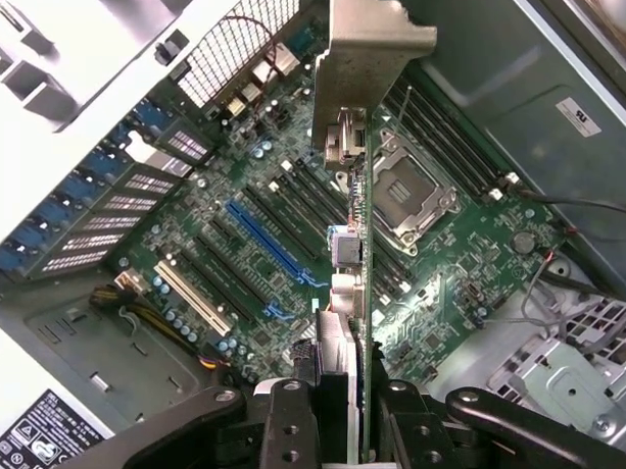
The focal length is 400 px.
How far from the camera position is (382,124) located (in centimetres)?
36.2

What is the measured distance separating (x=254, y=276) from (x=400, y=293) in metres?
0.133

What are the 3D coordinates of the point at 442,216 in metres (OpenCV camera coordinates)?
(0.119, -0.016, 0.367)

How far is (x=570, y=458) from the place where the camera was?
0.078 metres

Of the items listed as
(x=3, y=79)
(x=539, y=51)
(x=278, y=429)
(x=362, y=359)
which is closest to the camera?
(x=278, y=429)

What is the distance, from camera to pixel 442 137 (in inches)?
14.31

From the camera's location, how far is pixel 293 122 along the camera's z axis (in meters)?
0.360

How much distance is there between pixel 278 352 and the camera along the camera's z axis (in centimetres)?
36.6

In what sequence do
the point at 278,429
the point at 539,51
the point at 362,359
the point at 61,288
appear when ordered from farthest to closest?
the point at 61,288, the point at 539,51, the point at 362,359, the point at 278,429

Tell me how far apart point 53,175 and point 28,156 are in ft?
0.690

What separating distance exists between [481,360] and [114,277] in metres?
0.355

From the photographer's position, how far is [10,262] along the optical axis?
0.798ft

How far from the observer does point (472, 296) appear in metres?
0.368

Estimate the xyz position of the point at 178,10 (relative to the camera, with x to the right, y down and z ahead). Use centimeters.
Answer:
(-12.3, -20.5, 36.8)

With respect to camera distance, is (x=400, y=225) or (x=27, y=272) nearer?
(x=27, y=272)

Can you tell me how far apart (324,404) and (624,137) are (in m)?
0.239

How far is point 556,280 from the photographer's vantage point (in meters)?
0.385

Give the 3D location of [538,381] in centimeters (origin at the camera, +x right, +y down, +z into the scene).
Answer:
(16.8, 11.0, 29.4)

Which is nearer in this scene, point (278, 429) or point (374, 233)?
point (278, 429)

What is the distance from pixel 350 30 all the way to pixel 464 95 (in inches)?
11.73

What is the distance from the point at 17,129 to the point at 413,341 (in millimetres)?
415

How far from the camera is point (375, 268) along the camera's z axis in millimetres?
364

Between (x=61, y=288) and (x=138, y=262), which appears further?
(x=138, y=262)
